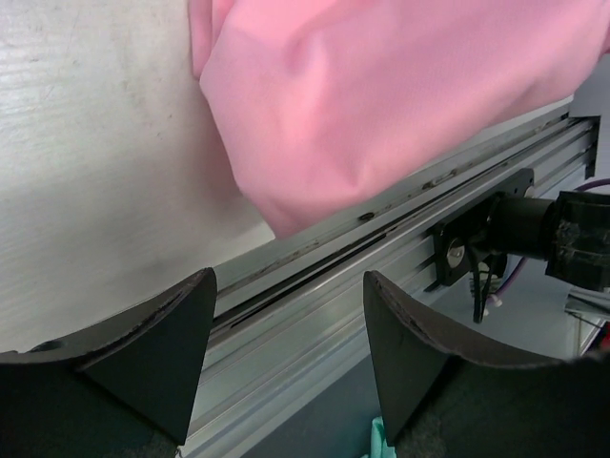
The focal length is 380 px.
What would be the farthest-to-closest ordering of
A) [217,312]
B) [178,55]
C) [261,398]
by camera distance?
[261,398] → [217,312] → [178,55]

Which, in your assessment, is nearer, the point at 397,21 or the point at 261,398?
the point at 397,21

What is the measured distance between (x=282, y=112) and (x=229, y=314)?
137 mm

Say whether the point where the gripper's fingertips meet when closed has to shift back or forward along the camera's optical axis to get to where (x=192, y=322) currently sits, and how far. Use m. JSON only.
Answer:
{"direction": "back", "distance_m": 0.033}

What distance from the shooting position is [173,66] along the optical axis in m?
0.19

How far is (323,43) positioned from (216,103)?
5.6 cm

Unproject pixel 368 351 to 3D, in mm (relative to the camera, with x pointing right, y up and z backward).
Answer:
(57, -104, -328)

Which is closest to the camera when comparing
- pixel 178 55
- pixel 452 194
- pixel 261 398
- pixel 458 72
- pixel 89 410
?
pixel 89 410

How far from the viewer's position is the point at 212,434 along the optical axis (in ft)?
0.79

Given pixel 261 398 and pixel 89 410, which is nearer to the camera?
pixel 89 410

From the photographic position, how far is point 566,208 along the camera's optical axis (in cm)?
32.4

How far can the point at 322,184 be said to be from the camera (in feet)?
0.52

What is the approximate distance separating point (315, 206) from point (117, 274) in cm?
11.0

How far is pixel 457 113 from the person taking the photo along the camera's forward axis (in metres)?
0.15

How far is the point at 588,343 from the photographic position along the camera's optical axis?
720 millimetres

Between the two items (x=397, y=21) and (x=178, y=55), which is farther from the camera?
(x=178, y=55)

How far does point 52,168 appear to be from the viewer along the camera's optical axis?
16.6cm

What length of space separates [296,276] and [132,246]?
118 mm

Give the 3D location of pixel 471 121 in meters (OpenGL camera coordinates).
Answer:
(0.071, 0.047, -0.157)

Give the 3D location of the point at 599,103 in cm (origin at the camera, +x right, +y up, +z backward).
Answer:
(44.0, 19.2, -54.9)

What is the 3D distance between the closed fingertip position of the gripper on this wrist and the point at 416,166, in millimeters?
73

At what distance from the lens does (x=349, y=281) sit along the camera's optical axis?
29.9cm

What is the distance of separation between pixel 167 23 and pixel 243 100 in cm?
7.0

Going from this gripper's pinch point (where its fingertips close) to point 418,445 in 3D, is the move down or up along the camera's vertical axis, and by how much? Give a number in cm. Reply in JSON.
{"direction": "down", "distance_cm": 2.8}

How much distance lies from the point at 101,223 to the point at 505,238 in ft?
1.18

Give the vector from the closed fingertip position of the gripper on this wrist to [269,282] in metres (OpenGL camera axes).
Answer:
(-0.018, -0.017, -0.106)

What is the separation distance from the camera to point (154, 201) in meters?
0.20
